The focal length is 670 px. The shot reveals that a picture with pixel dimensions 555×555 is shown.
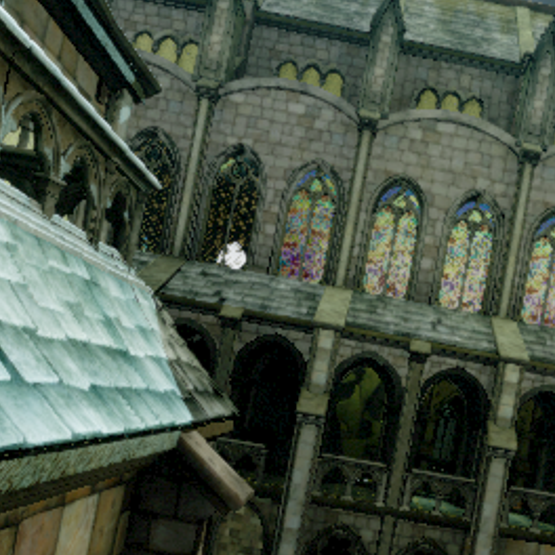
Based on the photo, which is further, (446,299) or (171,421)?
(446,299)

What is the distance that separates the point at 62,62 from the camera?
11.3m

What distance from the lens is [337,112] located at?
85.3 feet

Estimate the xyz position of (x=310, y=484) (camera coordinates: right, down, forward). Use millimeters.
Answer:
(1025, 6434, 20262)

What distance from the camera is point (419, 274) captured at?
24.6 metres

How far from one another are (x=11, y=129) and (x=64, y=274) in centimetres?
109

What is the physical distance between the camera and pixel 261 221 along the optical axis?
2556 cm

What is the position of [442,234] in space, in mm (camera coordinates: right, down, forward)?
(6154, -1539, 24700)

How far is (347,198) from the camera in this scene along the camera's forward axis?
82.2ft

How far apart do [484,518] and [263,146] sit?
50.4 feet

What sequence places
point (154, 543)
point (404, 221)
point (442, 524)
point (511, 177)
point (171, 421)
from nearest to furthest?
1. point (171, 421)
2. point (154, 543)
3. point (442, 524)
4. point (511, 177)
5. point (404, 221)

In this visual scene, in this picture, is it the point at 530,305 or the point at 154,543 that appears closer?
the point at 154,543

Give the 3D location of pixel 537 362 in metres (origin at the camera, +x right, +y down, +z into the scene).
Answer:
(8.40, 2.71, 20.60)

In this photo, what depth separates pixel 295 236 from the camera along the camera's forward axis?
41.9m

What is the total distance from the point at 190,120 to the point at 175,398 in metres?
21.1

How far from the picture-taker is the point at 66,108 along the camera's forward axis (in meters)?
6.23

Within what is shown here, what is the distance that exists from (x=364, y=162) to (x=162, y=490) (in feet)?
66.0

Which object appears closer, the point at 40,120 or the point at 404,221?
the point at 40,120

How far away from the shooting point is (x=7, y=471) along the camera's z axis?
331cm

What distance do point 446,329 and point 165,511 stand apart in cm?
1733

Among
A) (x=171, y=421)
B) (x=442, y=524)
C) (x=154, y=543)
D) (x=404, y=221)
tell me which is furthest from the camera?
(x=404, y=221)

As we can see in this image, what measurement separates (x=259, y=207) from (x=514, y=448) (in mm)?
12625

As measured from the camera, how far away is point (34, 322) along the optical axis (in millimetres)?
4589
